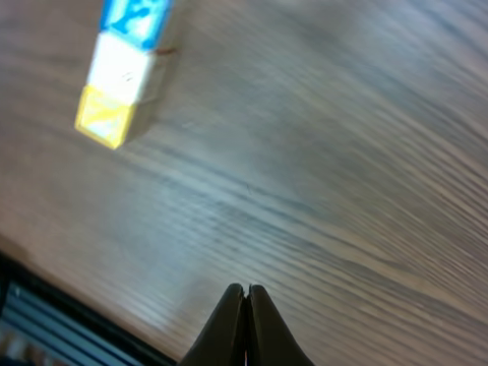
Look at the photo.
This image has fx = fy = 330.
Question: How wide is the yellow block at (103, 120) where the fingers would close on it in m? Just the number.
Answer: 0.032

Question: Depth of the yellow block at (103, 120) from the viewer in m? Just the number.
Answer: 0.194

